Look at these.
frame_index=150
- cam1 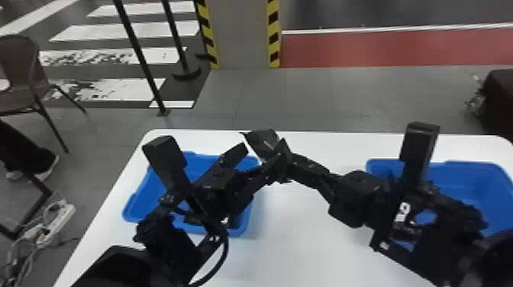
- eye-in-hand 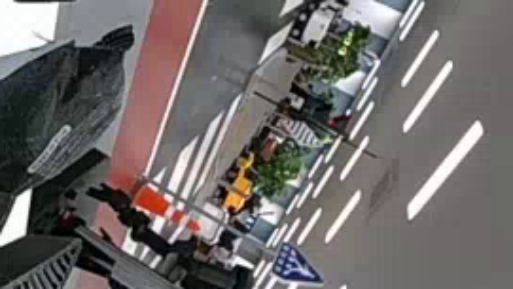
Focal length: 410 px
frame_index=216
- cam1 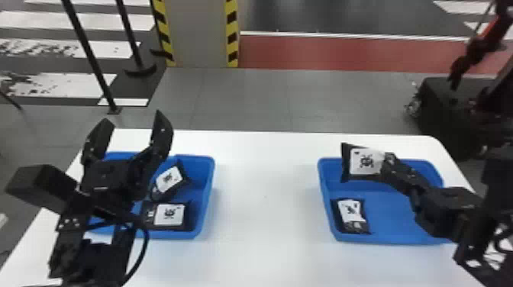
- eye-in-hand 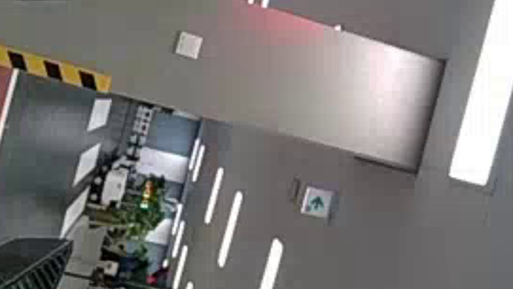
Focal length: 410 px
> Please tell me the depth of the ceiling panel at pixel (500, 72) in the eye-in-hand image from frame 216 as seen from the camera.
The ceiling panel at pixel (500, 72) in the eye-in-hand image from frame 216 sits about 2.06 meters away.
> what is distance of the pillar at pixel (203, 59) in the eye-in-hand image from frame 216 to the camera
2.17 meters or so.
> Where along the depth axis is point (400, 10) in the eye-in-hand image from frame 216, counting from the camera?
Approximately 3.06 meters.
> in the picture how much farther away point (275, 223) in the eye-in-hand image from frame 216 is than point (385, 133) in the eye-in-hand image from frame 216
I'd say 1.99 meters.
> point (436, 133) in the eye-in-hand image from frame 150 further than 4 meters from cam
yes
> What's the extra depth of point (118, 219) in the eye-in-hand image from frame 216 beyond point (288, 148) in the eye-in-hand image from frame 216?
1.97 meters more distance.
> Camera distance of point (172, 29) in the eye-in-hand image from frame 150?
3.03 meters, roughly.
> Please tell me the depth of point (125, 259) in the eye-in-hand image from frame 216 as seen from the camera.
It's 6.93 meters away.
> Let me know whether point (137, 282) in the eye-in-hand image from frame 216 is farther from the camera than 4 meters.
yes
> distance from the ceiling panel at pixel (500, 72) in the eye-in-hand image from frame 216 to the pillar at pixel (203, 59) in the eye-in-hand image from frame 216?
Roughly 1.48 meters in a straight line.
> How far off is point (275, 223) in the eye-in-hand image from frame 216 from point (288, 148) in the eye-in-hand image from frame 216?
Just about 0.83 meters.
